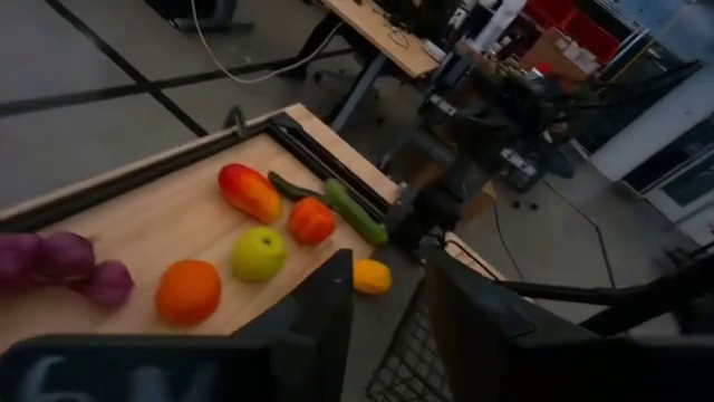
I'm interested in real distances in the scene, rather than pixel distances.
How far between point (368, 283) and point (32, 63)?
202.1 cm

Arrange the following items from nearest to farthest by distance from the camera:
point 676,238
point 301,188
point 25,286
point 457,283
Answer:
point 457,283 < point 25,286 < point 301,188 < point 676,238

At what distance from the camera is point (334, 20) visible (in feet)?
8.16

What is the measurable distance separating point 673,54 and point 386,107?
3603 millimetres

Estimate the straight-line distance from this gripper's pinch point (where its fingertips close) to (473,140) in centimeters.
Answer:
34.1

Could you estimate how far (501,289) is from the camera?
0.08m

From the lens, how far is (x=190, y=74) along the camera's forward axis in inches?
87.10

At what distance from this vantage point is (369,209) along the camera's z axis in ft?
2.44

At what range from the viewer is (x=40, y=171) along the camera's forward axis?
134.6 centimetres

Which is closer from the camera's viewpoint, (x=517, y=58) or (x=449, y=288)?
(x=449, y=288)

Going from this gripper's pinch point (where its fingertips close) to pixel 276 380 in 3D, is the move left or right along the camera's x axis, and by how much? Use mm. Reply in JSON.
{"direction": "left", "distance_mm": 18}

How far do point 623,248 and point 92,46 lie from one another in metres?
5.48

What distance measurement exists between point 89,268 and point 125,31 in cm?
238.3

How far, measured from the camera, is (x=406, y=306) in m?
0.64

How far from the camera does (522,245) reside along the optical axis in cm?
301.0

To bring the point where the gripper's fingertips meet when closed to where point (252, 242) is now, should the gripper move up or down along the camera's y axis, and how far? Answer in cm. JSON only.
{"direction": "down", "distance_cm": 3.1}

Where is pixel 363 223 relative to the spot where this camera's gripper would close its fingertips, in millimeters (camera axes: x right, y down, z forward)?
(-4, 17, 579)

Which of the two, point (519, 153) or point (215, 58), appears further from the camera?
point (215, 58)

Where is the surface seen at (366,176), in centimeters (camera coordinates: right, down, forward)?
(1.6, -6.5, 84.6)

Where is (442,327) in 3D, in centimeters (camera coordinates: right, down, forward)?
(2.1, 3.1, 9.1)

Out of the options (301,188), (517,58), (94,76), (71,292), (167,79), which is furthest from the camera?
(517,58)

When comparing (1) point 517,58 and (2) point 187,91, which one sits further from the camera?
(1) point 517,58

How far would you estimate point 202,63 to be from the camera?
2359 millimetres

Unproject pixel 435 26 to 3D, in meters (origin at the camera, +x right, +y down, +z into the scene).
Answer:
(0.509, -1.196, 2.408)

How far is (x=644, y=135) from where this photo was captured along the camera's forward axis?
15.794ft

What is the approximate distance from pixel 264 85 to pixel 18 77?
1.33 meters

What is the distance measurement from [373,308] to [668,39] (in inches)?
212.03
